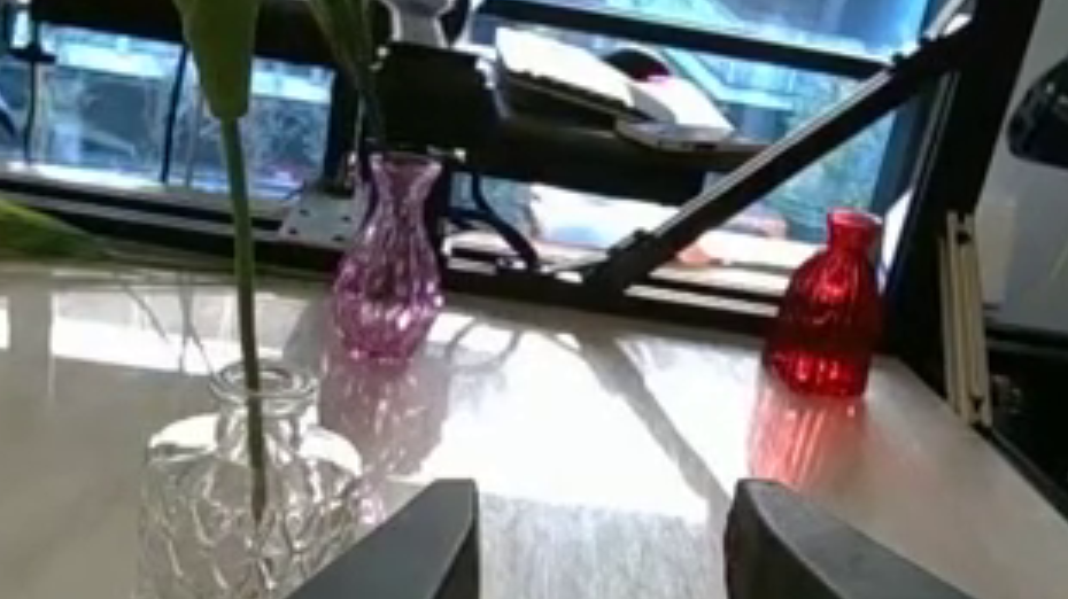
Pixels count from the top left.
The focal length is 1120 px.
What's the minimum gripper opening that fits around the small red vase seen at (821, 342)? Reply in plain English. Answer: To grasp the small red vase seen at (821, 342), the gripper must open about 2.4 in.
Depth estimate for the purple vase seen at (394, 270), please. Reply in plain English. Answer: In this image, the depth of the purple vase seen at (394, 270) is roughly 24.3 in.
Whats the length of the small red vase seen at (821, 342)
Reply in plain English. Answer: From one end to the other, the small red vase seen at (821, 342) is roughly 4.7 in.
